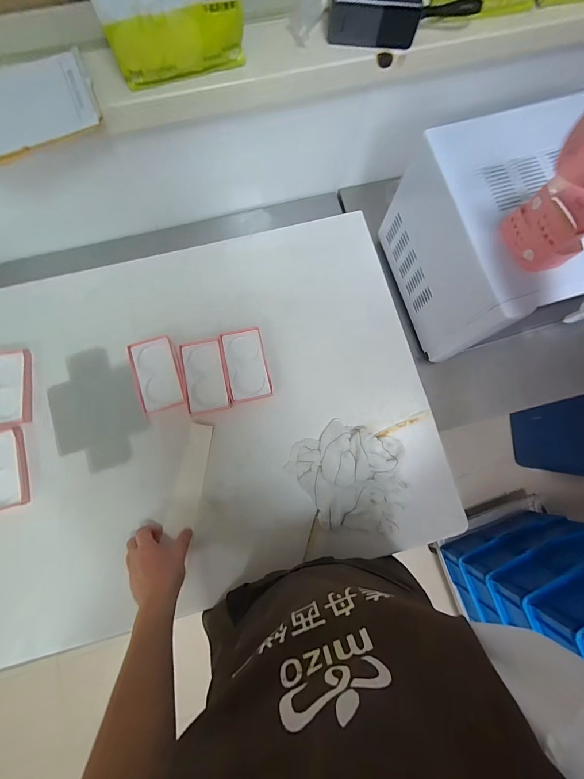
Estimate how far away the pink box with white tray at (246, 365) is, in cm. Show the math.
Opposite edges: (239, 331), (253, 400)
Actual size ≈ 14.3 cm
Apparent size = √((253 - 239)² + (400 - 331)²) = 70 px
Focal length ≈ 330 px
Depth = focal length · actual size / apparent size = 330 · 14.3 / 70 = 67.4 cm
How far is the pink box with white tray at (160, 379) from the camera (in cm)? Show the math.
Opposite edges: (147, 339), (166, 410)
Actual size ≈ 14.5 cm
Apparent size = √((166 - 147)² + (410 - 339)²) = 73 px
Depth = focal length · actual size / apparent size = 330 · 14.5 / 73 = 65.5 cm
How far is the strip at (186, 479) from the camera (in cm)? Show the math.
Opposite edges: (205, 424), (175, 536)
Actual size ≈ 21.9 cm
Apparent size = √((205 - 175)² + (536 - 424)²) = 116 px
Depth = focal length · actual size / apparent size = 330 · 21.9 / 116 = 62.3 cm
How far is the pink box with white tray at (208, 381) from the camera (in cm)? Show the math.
Opposite edges: (198, 342), (211, 412)
Actual size ≈ 14.3 cm
Apparent size = √((211 - 198)² + (412 - 342)²) = 71 px
Depth = focal length · actual size / apparent size = 330 · 14.3 / 71 = 66.5 cm
